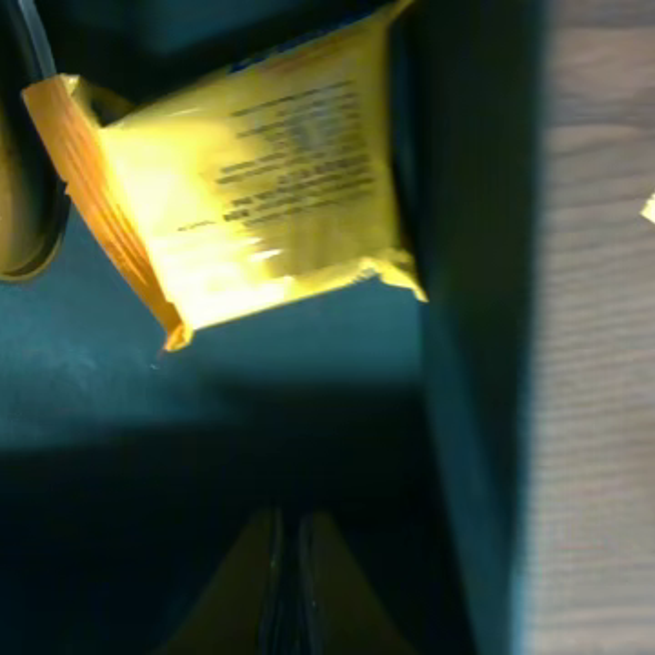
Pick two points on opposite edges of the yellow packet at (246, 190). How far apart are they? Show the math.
Actual span ≈ 4.7 cm
Opposite edges: (220, 71), (271, 306)
Span in pixels = √((271 - 220)² + (306 - 71)²) = 240 px
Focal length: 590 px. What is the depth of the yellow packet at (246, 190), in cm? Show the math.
Distance = focal length · actual span / span in pixels = 590 · 4.7 / 240 = 11.6 cm
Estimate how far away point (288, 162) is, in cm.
11.5
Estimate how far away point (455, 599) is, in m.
0.15
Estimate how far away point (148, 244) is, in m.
0.12
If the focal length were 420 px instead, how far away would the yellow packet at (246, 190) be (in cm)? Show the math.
Distance = focal length · actual span / span in pixels = 420 · 4.7 / 240 = 8.2 cm
